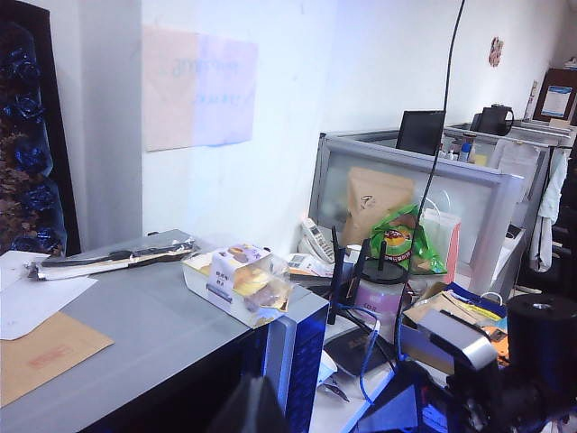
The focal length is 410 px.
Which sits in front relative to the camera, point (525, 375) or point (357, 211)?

point (525, 375)

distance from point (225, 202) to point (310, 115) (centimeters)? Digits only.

37.5

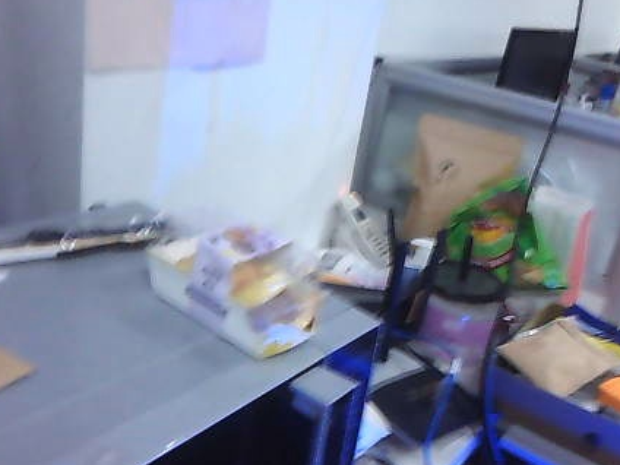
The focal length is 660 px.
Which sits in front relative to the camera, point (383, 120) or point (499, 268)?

point (499, 268)

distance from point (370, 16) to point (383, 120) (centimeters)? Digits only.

31.4

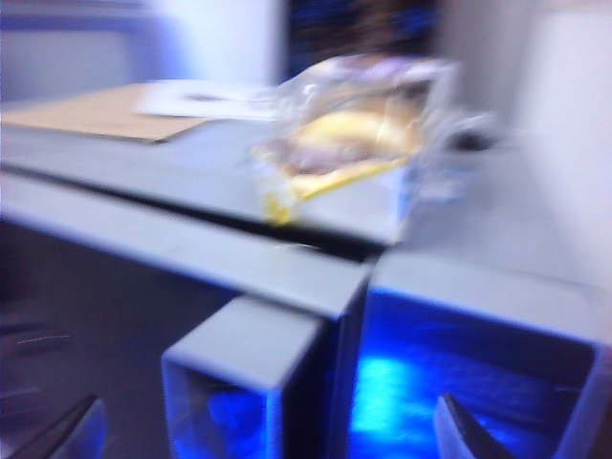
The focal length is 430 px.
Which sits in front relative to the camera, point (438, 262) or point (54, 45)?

point (438, 262)

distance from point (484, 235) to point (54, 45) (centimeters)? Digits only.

63.7

